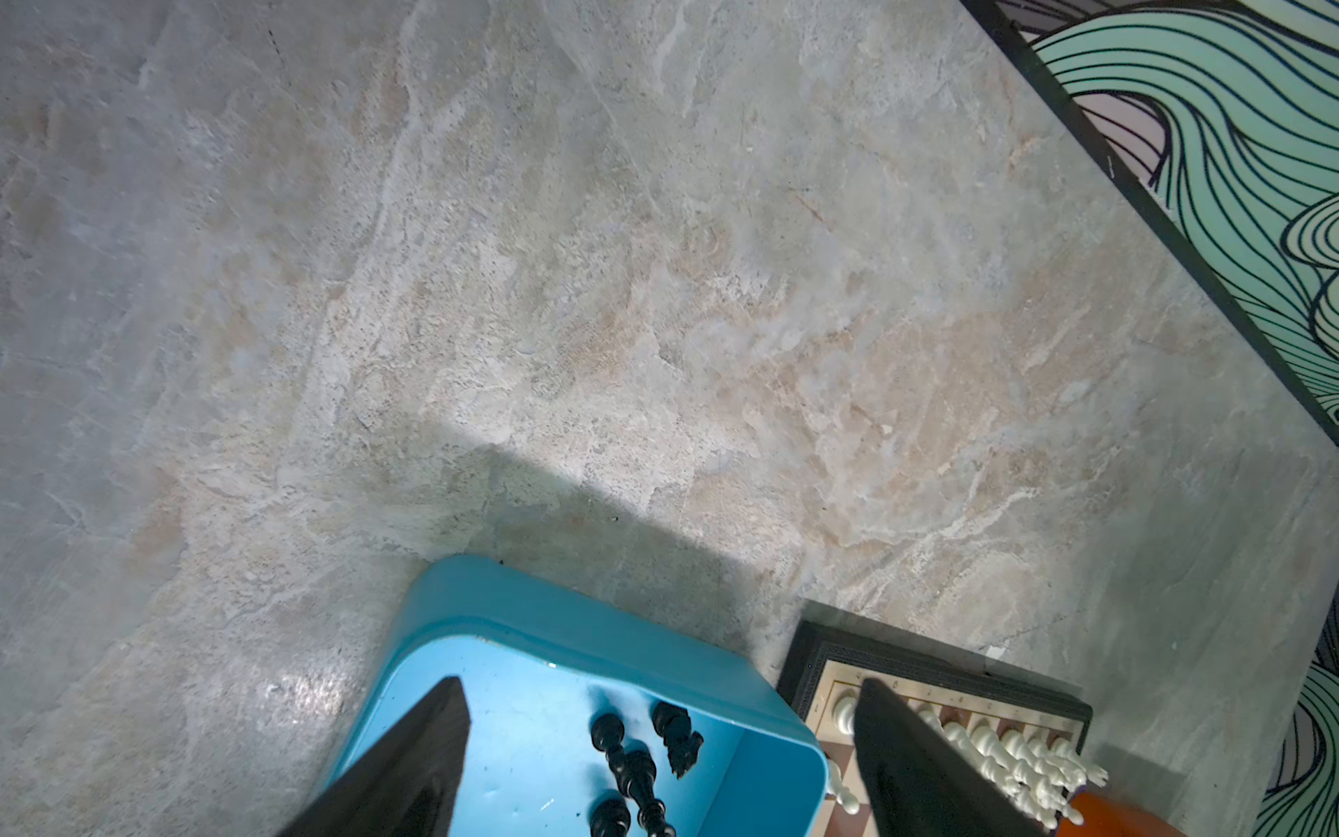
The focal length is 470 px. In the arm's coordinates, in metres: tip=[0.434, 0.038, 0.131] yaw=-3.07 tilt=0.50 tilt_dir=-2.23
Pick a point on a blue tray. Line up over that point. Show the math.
Blue tray: pixel (551, 658)
Spot straight below the gripper: (560, 526)
Gap right in the image ~ -0.013 m
Gap up in the image ~ -0.023 m
Image right, in the arm's axes = (cos(yaw), sin(yaw)) = (cos(-3.07), sin(-3.07)) = (-0.997, -0.072)
Image up, in the arm's axes = (-sin(yaw), cos(yaw)) = (0.072, -0.997)
Move = gap right * image right + gap up * image up = -0.013 * (-0.997, -0.072) + (-0.023) * (0.072, -0.997) = (0.011, 0.024) m
Goal = tip + move = (0.434, 0.038) + (0.011, 0.024) = (0.445, 0.062) m
Distance to move = sqrt(0.011**2 + 0.024**2) = 0.026 m
Lined up already (within 0.02 m)? 0.026 >= 0.02, so no
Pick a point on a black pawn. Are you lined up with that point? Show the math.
Black pawn: pixel (671, 722)
Spot straight below the gripper: (560, 526)
Gap right in the image ~ 0.049 m
Gap up in the image ~ -0.091 m
Image right, in the arm's axes = (cos(yaw), sin(yaw)) = (cos(-3.07), sin(-3.07)) = (-0.997, -0.072)
Image up, in the arm's axes = (-sin(yaw), cos(yaw)) = (0.072, -0.997)
Move = gap right * image right + gap up * image up = 0.049 * (-0.997, -0.072) + (-0.091) * (0.072, -0.997) = (-0.055, 0.087) m
Goal = tip + move = (0.434, 0.038) + (-0.055, 0.087) = (0.379, 0.125) m
Distance to move = sqrt((-0.055)**2 + 0.087**2) = 0.103 m
Lined up (within 0.02 m)? 0.103 >= 0.02, so no
